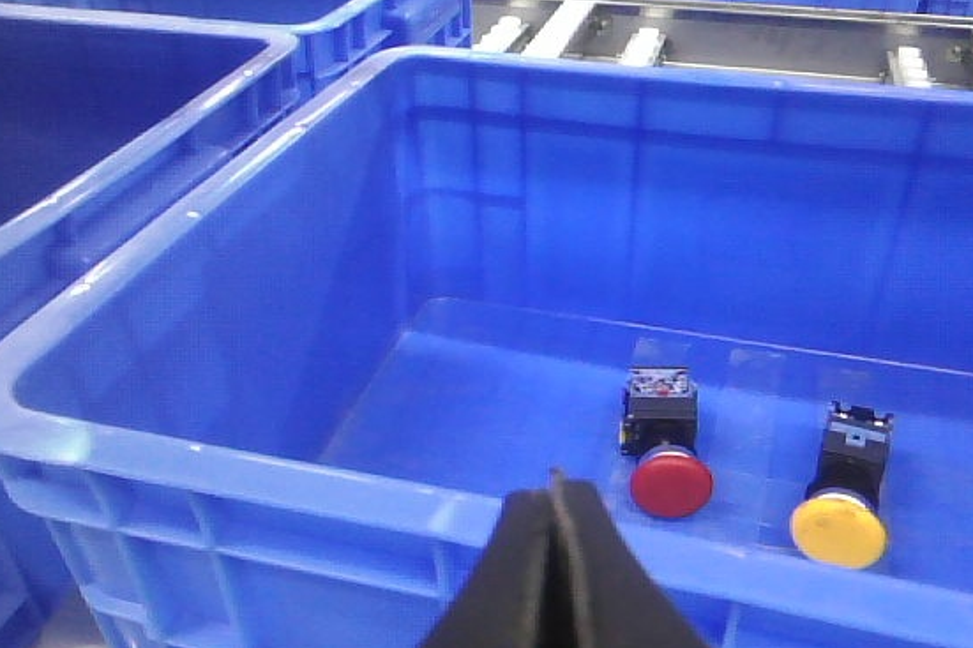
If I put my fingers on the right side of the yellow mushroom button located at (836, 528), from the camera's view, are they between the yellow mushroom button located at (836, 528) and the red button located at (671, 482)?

No

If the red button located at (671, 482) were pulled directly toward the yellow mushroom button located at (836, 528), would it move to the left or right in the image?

Right

